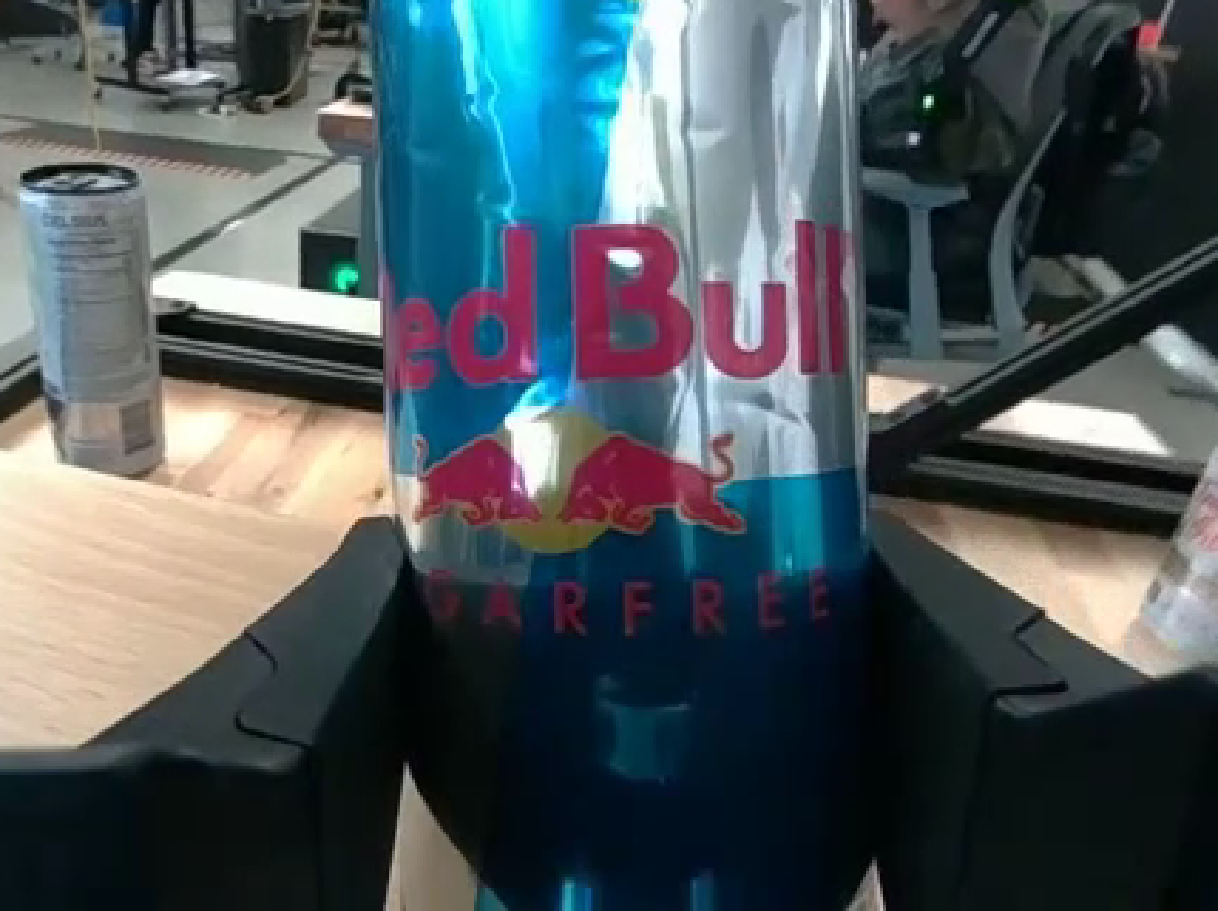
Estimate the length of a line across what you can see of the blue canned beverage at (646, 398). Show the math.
Physical span ~ 4.3 cm
Edge pixels: (391, 403), (862, 395)
Span in pixels = sqrt((862 - 391)**2 + (403 - 395)**2) = 471 px
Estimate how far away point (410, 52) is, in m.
0.083
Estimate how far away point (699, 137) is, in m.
0.076
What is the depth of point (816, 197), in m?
0.080
